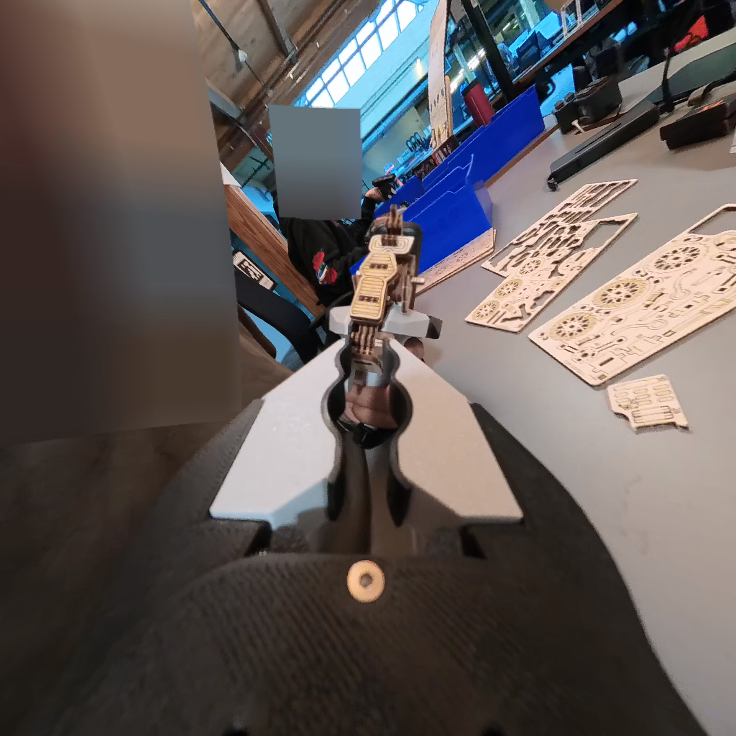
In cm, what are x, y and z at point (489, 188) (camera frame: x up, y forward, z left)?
(45.7, 78.3, -30.8)

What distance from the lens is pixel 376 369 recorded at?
15.1 cm

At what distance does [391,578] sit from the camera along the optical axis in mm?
50

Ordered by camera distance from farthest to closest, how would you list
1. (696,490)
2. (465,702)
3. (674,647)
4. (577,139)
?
(577,139) > (696,490) > (674,647) > (465,702)

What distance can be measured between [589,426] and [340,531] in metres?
0.193

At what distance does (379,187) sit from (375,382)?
5.146 ft

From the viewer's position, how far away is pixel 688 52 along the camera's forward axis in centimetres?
52.9

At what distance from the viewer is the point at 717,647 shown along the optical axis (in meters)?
0.105

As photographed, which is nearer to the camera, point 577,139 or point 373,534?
point 373,534

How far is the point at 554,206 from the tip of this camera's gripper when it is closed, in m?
0.455

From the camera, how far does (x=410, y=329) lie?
0.186 metres

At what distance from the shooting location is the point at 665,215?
27.4 centimetres

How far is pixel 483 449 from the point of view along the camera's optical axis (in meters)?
0.079

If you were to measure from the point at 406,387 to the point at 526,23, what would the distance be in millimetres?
7095

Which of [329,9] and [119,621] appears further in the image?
[329,9]

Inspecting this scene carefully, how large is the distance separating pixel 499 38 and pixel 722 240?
6.591 m

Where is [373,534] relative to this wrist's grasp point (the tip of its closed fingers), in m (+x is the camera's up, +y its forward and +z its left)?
(-0.144, 0.087, -0.004)

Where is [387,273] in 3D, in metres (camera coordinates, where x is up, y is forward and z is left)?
(0.047, 0.154, -0.010)

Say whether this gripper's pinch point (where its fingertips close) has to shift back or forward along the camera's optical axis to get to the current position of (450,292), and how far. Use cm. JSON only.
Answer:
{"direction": "forward", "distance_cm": 32.4}

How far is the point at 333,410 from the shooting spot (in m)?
0.098

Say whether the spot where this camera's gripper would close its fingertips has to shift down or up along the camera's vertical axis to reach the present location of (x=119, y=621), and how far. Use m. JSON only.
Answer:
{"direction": "down", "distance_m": 0.054}

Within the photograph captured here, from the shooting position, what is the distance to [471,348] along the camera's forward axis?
0.332m

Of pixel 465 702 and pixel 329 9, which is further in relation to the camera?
pixel 329 9

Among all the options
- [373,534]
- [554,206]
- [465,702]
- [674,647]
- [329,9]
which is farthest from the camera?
[329,9]

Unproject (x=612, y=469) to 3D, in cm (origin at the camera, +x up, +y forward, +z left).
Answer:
(-5.4, 16.3, -12.9)

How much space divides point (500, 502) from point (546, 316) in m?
0.273

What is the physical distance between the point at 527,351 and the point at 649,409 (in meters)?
0.109
